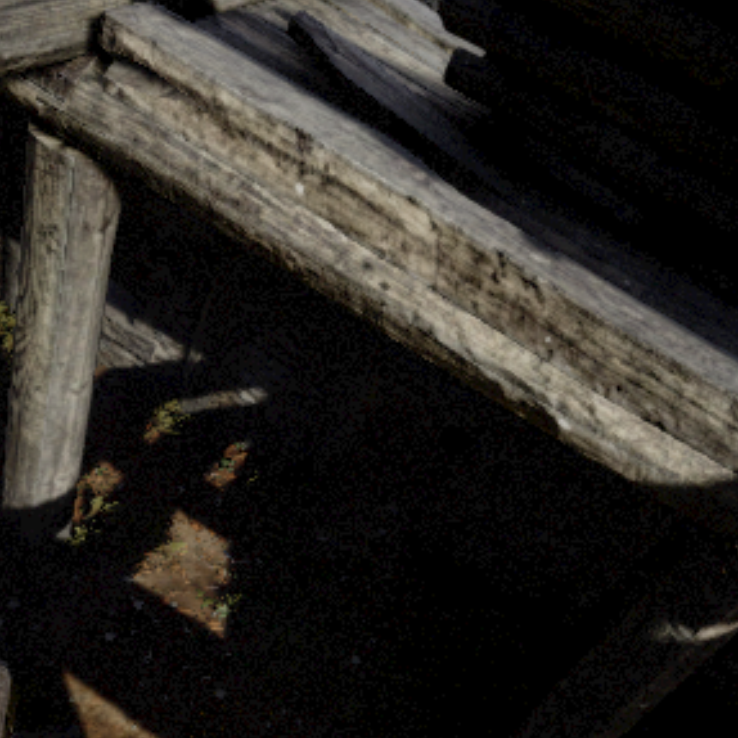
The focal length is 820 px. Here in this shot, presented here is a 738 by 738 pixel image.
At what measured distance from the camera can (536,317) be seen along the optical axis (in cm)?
422

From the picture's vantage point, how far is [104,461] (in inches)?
367

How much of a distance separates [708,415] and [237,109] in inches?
114

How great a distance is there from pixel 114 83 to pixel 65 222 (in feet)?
3.46

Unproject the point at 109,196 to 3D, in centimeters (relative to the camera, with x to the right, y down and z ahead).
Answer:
(-155, -102, 542)

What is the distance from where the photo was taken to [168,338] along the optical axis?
9652 millimetres

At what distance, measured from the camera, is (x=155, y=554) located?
8.48m

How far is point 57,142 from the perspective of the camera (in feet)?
16.9

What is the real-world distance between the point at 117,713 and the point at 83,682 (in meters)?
0.42

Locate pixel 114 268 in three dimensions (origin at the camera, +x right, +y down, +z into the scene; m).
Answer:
(-3.34, -1.27, 11.81)

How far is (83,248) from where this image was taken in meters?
5.61

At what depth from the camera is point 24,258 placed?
5.84m

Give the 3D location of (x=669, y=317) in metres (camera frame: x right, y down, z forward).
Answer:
(1.63, -0.26, 4.27)

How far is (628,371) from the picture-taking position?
13.5 feet

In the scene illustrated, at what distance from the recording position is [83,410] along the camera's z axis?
6922 millimetres
